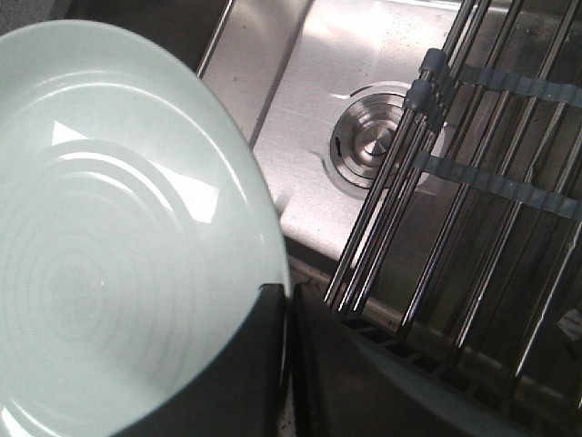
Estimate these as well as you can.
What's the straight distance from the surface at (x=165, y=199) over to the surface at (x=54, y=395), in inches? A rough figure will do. about 3 inches
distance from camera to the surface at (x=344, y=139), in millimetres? about 516 millimetres
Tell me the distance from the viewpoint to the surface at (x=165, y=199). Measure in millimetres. about 146 millimetres
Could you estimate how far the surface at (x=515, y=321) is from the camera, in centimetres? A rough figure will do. about 41 centimetres
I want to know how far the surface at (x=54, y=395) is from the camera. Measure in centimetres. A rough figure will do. about 15 centimetres
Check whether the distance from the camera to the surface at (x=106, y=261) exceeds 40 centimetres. no
